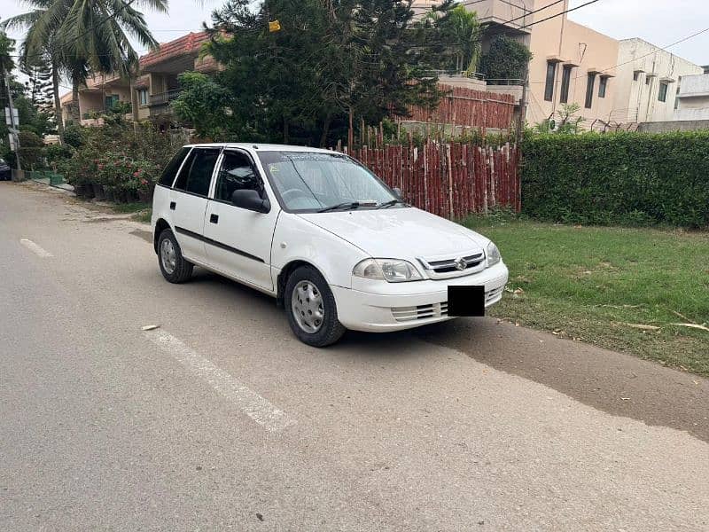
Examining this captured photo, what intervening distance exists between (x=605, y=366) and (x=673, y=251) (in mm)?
4484

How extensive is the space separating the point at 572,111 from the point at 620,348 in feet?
65.0

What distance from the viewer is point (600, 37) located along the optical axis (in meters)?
27.9

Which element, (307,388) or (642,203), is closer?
(307,388)

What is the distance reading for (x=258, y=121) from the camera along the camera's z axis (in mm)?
11547

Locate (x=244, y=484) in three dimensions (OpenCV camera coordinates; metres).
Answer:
(-0.57, 1.12, 2.88)

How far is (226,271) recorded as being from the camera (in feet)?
19.1

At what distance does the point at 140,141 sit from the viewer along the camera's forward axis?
639 inches

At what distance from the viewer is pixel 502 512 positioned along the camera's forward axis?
8.77 ft

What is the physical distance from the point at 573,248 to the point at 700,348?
374cm

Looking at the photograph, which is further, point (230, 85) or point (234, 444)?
point (230, 85)

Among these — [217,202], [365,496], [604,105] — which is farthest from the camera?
[604,105]

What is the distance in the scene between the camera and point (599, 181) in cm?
1100

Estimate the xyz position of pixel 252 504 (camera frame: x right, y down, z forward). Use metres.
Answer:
(-0.50, 1.16, 2.72)

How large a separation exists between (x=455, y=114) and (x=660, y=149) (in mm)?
5180

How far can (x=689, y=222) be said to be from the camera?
1016cm

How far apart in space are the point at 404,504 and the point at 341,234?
2.36m

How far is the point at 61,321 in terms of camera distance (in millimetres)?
5484

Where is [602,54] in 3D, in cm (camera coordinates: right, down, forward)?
(1254, -1070, 2834)

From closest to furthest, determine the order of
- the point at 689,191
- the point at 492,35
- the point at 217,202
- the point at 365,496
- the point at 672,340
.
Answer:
1. the point at 365,496
2. the point at 672,340
3. the point at 217,202
4. the point at 689,191
5. the point at 492,35

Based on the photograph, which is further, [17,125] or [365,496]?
[17,125]

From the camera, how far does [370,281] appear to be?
429 cm

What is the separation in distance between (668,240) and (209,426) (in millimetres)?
8186
